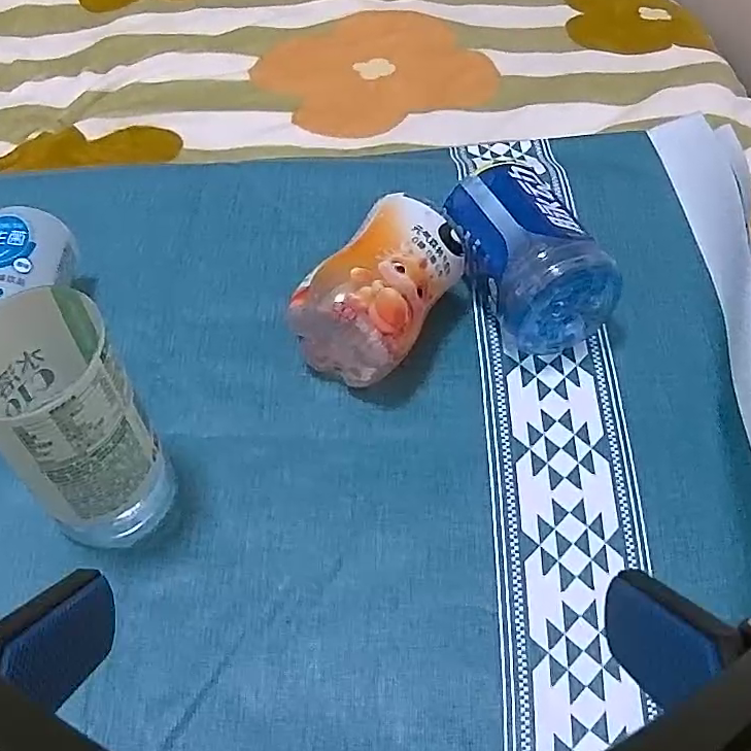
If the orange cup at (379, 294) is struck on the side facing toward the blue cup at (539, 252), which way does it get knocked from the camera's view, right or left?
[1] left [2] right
[1]
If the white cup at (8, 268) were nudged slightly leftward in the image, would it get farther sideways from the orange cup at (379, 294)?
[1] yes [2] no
[1]
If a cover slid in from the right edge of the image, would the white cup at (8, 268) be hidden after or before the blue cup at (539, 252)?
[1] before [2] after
[2]
